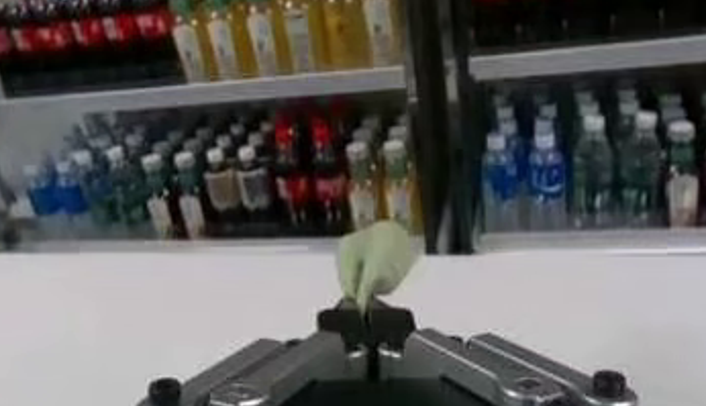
The depth at the point at (260, 207) is 52 inches.
The photo places the point at (133, 188) at a depth of 55 inches.
The point at (164, 145) appears at a camera distance of 55 inches.
